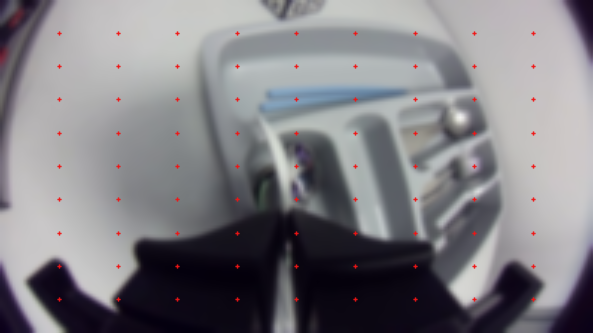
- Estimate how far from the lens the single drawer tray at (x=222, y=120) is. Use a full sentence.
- The camera sees the single drawer tray at (x=222, y=120) at a depth of 121 millimetres.
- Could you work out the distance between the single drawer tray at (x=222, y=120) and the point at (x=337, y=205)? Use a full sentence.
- The vector from the single drawer tray at (x=222, y=120) to the point at (x=337, y=205) has a length of 95 millimetres.
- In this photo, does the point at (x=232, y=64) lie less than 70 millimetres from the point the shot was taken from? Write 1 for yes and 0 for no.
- 0
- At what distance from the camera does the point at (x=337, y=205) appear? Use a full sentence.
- Looking through the camera, the point at (x=337, y=205) is about 141 millimetres away.
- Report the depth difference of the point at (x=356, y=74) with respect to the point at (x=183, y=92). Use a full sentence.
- The difference in camera distance, the point at (x=356, y=74) minus the point at (x=183, y=92), is 53 millimetres.
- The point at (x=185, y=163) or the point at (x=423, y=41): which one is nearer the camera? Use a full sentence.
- Measured from the camera, the closer of the point at (x=185, y=163) and the point at (x=423, y=41) is the point at (x=185, y=163).
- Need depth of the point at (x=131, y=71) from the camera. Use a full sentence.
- The point at (x=131, y=71) has a depth from the camera of 136 millimetres.
